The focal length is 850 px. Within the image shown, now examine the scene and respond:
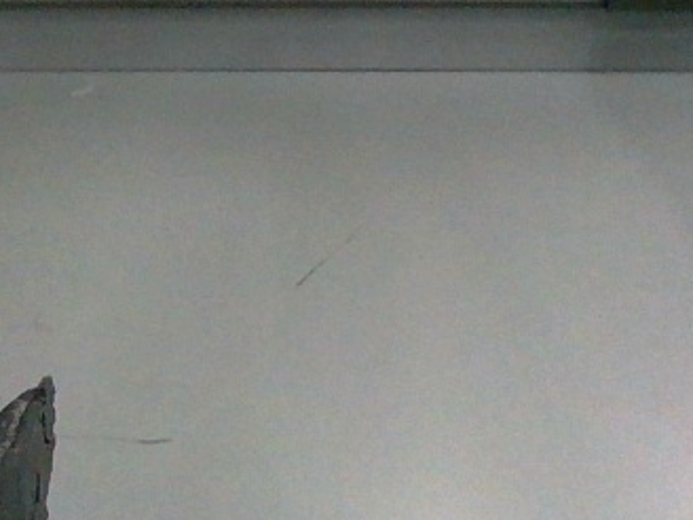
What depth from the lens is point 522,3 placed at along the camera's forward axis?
1.639 metres

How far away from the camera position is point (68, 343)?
1010 millimetres

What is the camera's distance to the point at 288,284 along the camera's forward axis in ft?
3.679

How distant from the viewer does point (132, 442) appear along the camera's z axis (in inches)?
34.76

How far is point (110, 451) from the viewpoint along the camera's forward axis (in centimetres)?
87.1

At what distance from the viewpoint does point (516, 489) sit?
0.844 metres

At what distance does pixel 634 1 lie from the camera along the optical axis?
1.625 m

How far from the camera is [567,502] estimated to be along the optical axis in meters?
0.833
